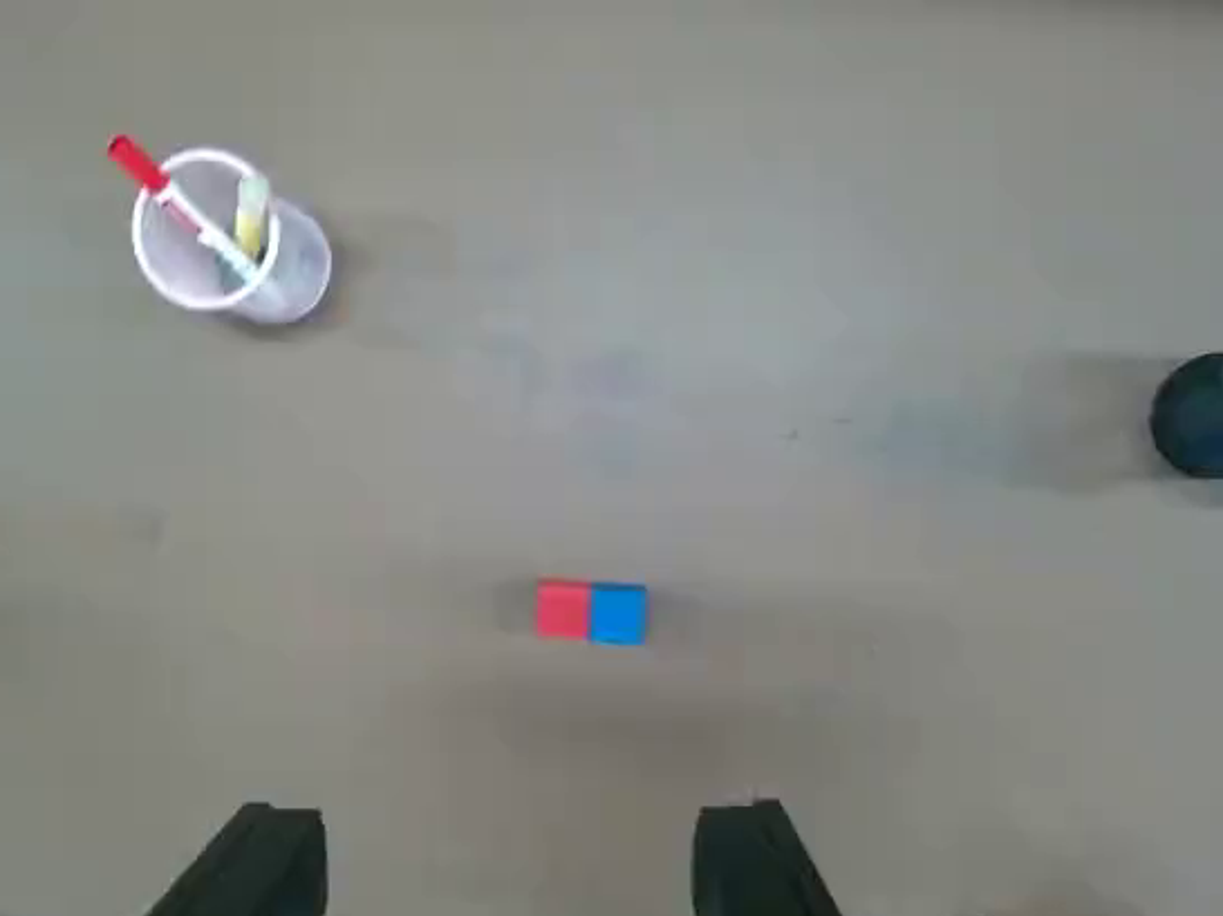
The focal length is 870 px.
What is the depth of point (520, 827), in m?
0.636
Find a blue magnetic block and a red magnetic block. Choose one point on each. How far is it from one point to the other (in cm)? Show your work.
Blue magnetic block: at (617, 605), depth ≈ 57.6 cm
Red magnetic block: at (561, 599), depth ≈ 57.7 cm
Offset in the image plane ≈ 3.7 cm
Depth offset = 57.7 - 57.6 = 0.1 cm
Distance = sqrt(offset in the image plane^2 + depth offset^2) = sqrt(3.7^2 + 0.1^2) = 3.7 cm
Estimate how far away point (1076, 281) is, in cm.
56.0
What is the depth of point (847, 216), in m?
0.567
